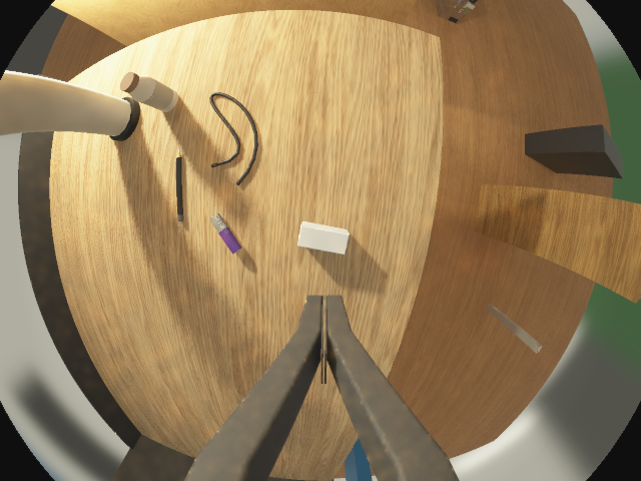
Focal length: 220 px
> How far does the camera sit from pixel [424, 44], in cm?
around 25.4 centimetres
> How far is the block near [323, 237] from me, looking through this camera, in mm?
around 298 millimetres
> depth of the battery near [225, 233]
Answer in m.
around 0.315 metres
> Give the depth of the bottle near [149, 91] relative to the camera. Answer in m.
around 0.205 metres
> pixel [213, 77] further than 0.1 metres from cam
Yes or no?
yes
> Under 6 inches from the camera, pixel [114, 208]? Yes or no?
no
